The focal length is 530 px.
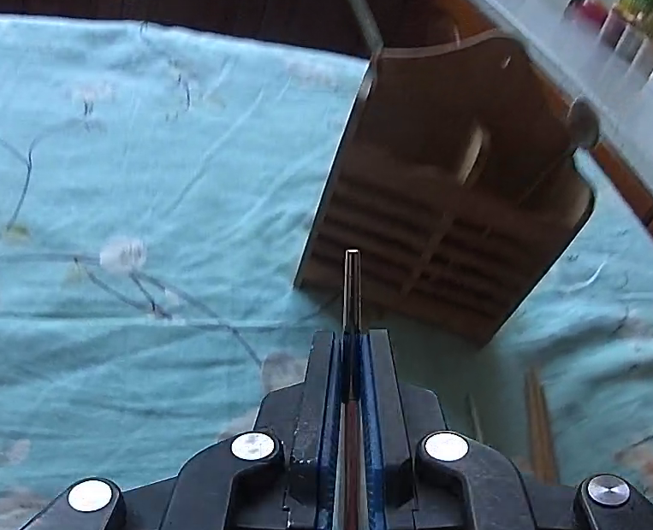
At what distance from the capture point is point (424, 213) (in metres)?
0.289

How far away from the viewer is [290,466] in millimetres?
77

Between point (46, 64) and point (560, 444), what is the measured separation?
0.533 m

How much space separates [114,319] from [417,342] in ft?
0.626

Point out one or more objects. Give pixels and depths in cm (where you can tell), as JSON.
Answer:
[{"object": "wooden utensil holder", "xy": [439, 198], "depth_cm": 28.1}, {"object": "teal floral tablecloth", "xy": [45, 198], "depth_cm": 32.4}, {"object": "thin metal chopstick", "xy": [351, 284]}]

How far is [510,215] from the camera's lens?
27.9 cm

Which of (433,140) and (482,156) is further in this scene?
(433,140)

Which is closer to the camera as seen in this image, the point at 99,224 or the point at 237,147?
the point at 99,224

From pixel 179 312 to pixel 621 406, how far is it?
32.6 centimetres

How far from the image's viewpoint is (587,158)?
2.095 ft

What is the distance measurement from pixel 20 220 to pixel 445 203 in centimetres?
26.7

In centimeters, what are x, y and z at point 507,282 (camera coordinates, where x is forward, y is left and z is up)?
(31.3, -11.1, -1.2)

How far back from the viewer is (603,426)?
335 millimetres

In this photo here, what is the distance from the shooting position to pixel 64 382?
0.249 m

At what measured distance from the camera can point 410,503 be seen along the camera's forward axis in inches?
2.83

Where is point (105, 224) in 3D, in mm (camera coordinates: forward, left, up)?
(328, 146, 24)

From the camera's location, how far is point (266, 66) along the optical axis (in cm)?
52.7

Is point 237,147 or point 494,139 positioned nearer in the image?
point 494,139
